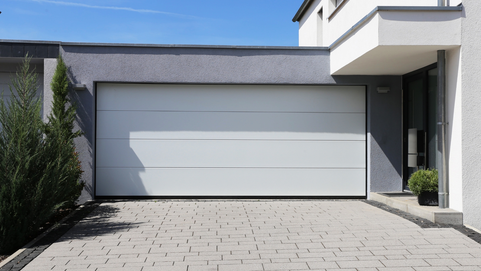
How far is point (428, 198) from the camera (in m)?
5.836
